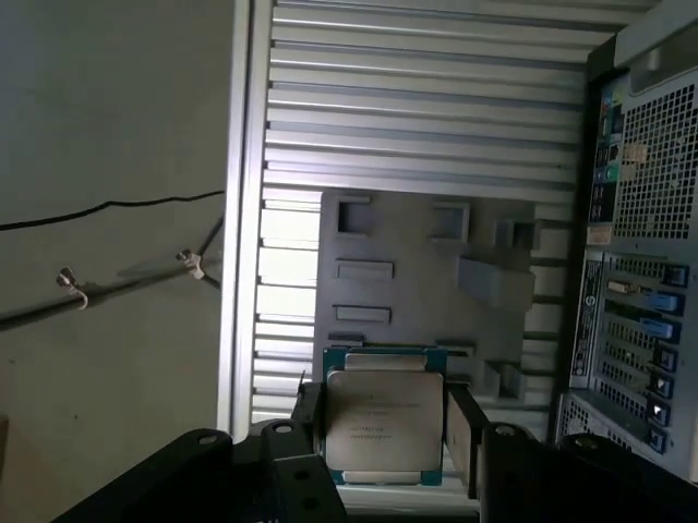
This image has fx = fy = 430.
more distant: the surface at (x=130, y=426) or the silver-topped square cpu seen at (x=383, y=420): surface at (x=130, y=426)
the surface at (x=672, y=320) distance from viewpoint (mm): 309
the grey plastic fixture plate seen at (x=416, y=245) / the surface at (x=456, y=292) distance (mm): 64
